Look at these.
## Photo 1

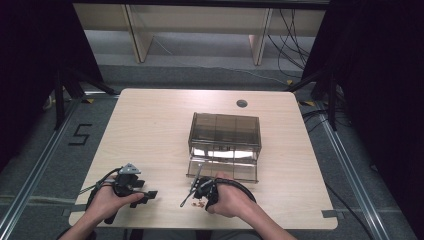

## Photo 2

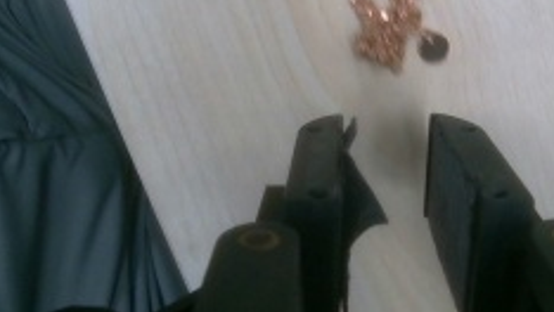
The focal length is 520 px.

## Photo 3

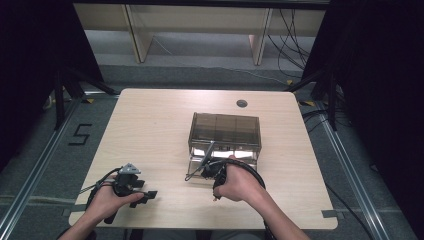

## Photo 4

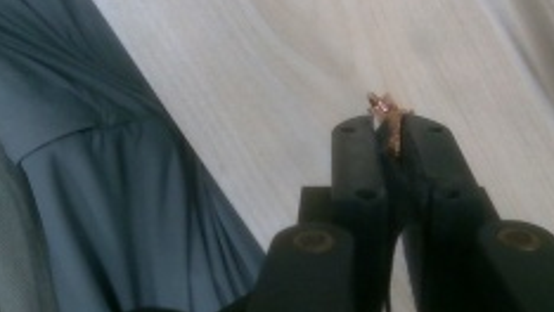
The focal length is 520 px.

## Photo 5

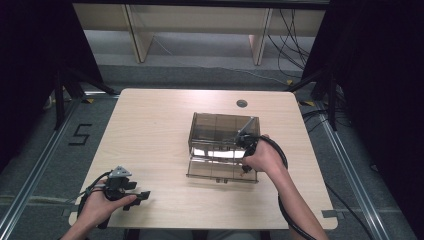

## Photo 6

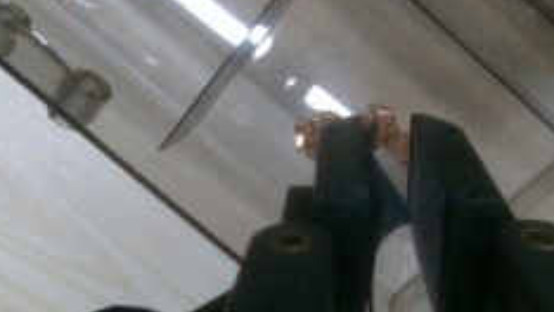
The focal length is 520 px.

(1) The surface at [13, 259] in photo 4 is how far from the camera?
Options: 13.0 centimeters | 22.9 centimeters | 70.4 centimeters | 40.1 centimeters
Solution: 22.9 centimeters
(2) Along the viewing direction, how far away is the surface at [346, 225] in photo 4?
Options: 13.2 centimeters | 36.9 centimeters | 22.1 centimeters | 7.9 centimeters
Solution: 7.9 centimeters
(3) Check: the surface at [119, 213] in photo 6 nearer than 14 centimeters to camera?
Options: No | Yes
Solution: No
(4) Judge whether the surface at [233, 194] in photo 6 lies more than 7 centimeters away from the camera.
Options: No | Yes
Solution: Yes
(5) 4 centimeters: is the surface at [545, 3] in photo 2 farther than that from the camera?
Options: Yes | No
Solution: Yes
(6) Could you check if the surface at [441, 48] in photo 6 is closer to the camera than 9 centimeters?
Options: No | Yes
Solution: No
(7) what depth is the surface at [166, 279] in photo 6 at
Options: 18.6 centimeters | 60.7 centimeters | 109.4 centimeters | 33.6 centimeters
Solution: 18.6 centimeters
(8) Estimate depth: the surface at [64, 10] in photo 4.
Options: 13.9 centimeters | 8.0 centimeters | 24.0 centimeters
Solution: 24.0 centimeters
